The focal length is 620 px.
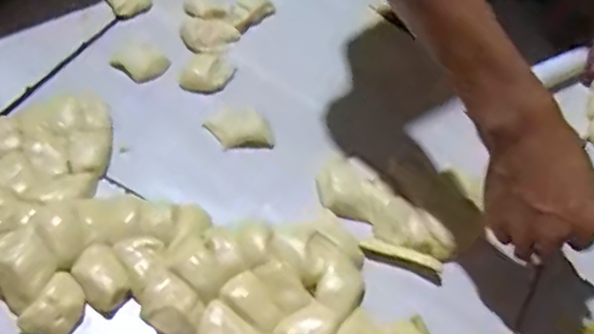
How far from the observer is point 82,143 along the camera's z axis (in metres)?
0.556

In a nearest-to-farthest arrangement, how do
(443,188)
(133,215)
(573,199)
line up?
(573,199) < (133,215) < (443,188)

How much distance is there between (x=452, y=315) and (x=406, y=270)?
5.2 cm

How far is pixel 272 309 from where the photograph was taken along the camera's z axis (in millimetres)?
479

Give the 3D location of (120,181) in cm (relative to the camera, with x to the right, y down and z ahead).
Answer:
(-16.0, 1.3, 55.8)

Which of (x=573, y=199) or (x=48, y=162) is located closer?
(x=573, y=199)

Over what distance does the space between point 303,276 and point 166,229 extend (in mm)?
119

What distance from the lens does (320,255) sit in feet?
1.702

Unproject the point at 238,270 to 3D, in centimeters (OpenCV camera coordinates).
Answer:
(-4.7, 8.2, 49.3)

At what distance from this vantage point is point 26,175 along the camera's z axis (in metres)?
0.525

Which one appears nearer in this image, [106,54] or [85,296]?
[85,296]

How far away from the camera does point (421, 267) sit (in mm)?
529

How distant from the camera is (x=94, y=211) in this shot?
20.13 inches

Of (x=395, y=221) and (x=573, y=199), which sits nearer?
(x=573, y=199)

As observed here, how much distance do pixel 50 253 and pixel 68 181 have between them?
0.260ft

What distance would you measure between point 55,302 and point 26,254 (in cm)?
4.4

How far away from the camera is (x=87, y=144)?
1.828 ft

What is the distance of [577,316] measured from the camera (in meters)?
0.527

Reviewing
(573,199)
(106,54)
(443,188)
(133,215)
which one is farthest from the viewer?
(106,54)

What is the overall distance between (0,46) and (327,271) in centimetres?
43.2

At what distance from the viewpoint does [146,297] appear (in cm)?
47.1

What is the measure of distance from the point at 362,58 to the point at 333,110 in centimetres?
6.7

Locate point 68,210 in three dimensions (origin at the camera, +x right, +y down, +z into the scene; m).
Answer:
(-0.188, 0.036, 0.503)
